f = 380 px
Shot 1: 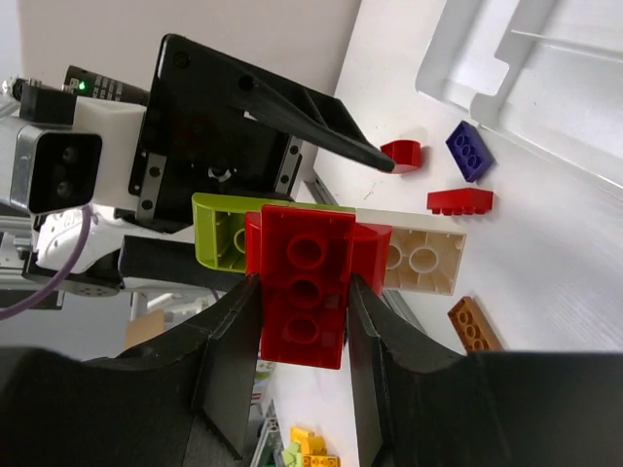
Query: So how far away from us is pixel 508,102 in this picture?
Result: Around 14.4 inches.
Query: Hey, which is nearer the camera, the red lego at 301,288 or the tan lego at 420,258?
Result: The red lego.
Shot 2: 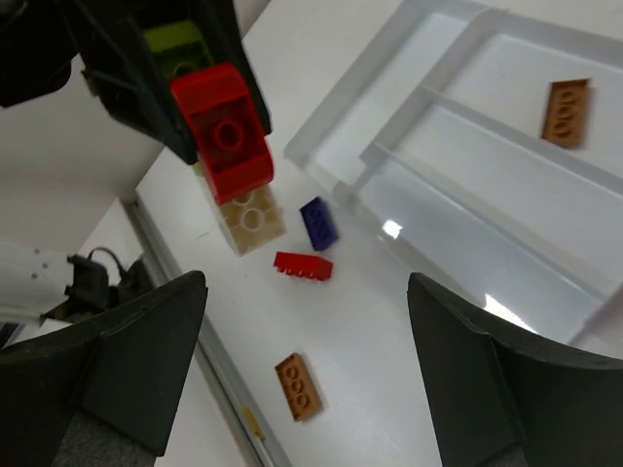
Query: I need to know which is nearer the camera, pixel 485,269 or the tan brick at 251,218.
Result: The tan brick at 251,218.
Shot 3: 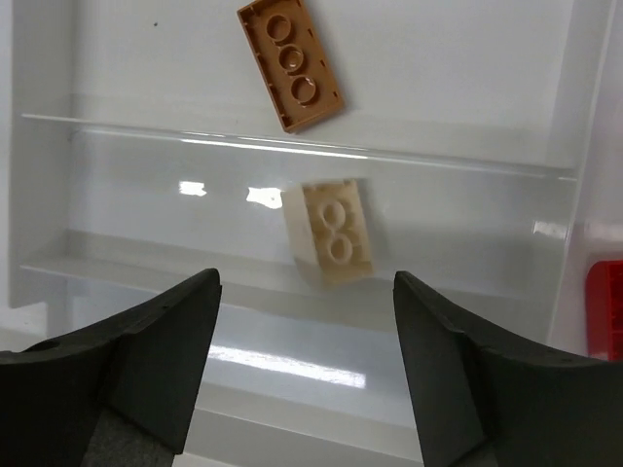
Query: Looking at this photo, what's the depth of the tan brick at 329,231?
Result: Around 7.0 inches.
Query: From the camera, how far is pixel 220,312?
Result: Around 8.5 inches.
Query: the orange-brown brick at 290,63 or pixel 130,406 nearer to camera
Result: Pixel 130,406.
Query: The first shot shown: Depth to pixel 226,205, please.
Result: Around 6.9 inches.
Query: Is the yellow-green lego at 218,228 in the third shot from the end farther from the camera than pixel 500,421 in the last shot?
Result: Yes.
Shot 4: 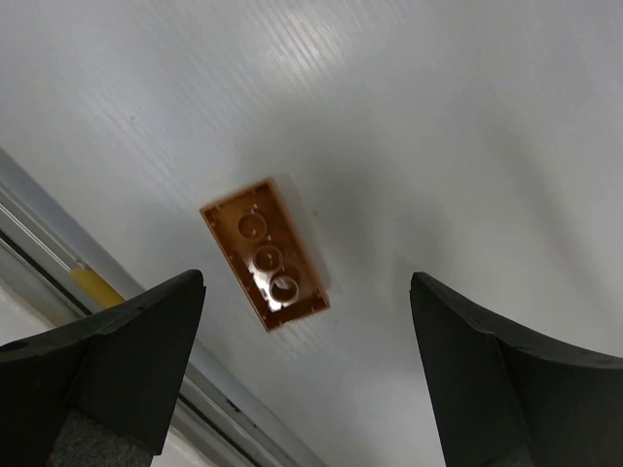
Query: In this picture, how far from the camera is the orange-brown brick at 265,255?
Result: Around 6.5 inches.
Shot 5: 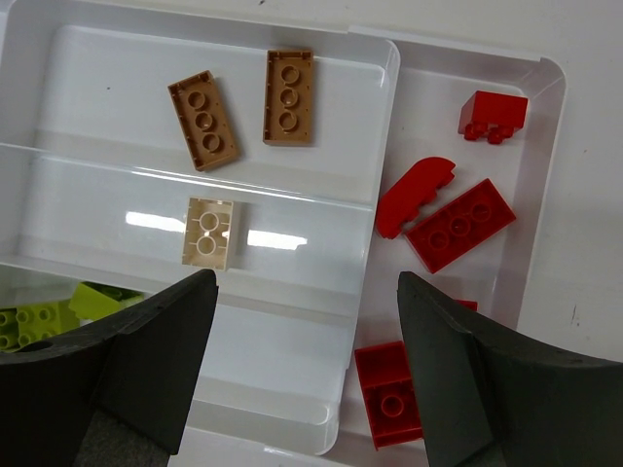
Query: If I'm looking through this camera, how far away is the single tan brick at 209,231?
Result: Around 10.1 inches.
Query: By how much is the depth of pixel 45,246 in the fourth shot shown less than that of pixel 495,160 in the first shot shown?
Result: 8.2 inches.
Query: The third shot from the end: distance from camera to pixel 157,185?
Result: Around 8.5 inches.
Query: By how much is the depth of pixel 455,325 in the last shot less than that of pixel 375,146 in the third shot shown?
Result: 3.9 inches.
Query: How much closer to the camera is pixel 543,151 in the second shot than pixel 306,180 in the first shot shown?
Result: 20.9 inches.
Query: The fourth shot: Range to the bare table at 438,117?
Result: Around 6.2 inches.
